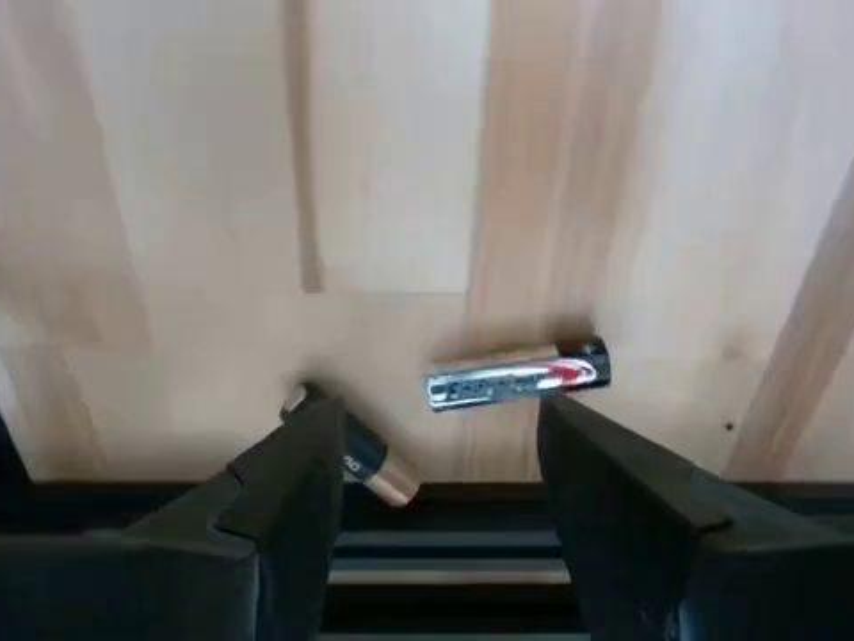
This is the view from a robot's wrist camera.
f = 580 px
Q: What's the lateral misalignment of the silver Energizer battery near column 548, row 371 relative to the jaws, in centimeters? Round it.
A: right: 3
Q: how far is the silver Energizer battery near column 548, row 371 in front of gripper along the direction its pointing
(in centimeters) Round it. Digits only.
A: 5
